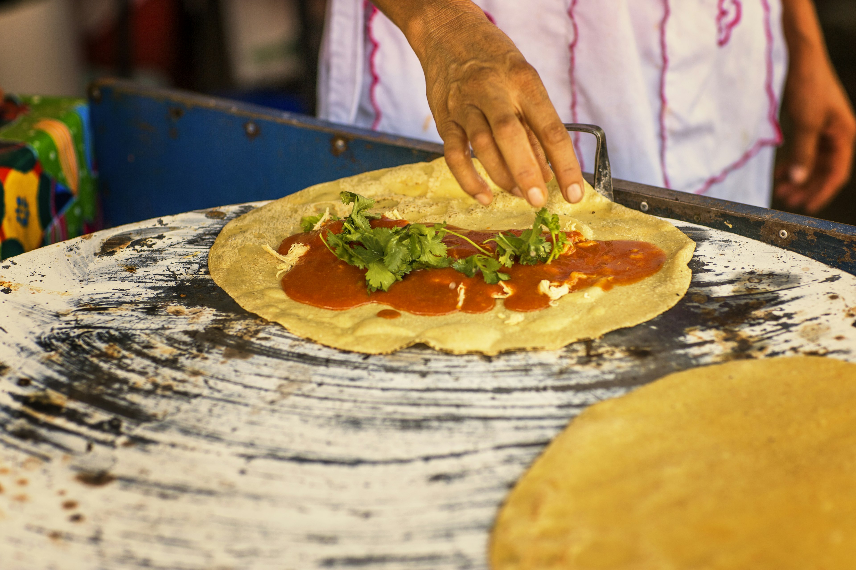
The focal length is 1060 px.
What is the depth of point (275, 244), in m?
0.82
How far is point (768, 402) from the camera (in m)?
0.62
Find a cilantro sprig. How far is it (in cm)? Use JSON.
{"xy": [431, 248], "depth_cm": 73.3}
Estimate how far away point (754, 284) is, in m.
0.73
